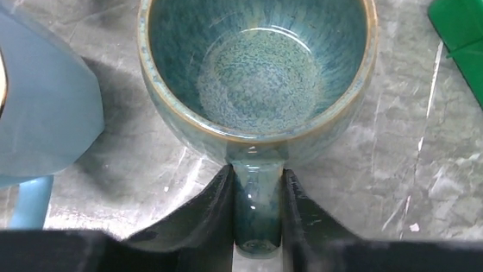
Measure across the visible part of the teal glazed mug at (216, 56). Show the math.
Physical span ≈ 9.7 cm
Edge pixels: (139, 10), (343, 131)
Span in pixels = √((343 - 139)² + (131 - 10)²) = 237 px
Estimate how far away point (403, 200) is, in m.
0.23
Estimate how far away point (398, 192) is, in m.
0.23
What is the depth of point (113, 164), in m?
0.20
